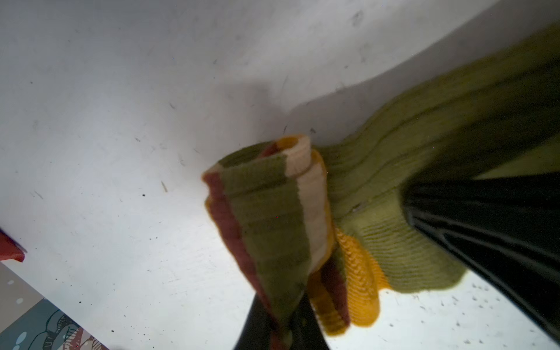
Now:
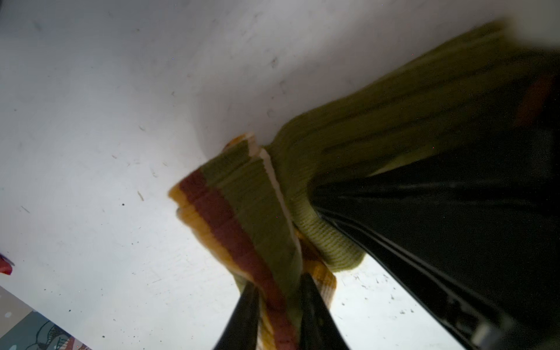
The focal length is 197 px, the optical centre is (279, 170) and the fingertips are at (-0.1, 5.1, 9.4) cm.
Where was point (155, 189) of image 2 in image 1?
[182, 179]
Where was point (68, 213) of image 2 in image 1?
[84, 201]
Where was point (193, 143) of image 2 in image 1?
[233, 127]
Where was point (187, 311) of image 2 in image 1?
[203, 314]
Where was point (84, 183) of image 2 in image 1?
[101, 169]
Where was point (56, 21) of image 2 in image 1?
out of view
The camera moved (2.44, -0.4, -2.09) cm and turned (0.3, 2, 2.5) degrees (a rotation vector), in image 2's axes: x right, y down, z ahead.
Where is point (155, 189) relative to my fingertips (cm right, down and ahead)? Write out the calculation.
Same point in image 1: (182, 179)
Lens distortion: small
Corrected for the turn = (182, 179) rotated by (-0.3, -2, -2.5) degrees = (174, 185)
Disparity in x = 174 - 155 = 19 px
Pixels from centre = 174 - 279 = -105 px
Depth = (focal length × move right - pixels from centre × move ahead) / disparity = (197 × 2.44 - (-105) × (-2.09)) / 19 = (480.68 - 219.45) / 19 = 261.23 / 19 = 13.7 cm
Right of the camera ≈ -8.5 cm
Down from the camera ≈ 1.2 cm
Offset = (right, down, depth) - fingertips = (-8.5, 1.2, 13.7) - (-0.1, 5.1, 9.4) = (-8.4, -3.9, 4.3) cm
Would the fingertips close on that exact spot? no
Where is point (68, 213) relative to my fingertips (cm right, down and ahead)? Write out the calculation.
Same point in image 1: (84, 201)
Lens distortion: small
Corrected for the turn = (84, 201) rotated by (-0.3, -2, -2.5) degrees = (71, 212)
Disparity in x = 71 - 68 = 3 px, too small to triangulate
Estimated depth ≈ 17.8 cm
Right of the camera ≈ -19.0 cm
Down from the camera ≈ 3.6 cm
Offset = (right, down, depth) - fingertips = (-19.0, 3.6, 17.8) - (-0.1, 5.1, 9.4) = (-18.9, -1.5, 8.4) cm
Would the fingertips close on that exact spot? no
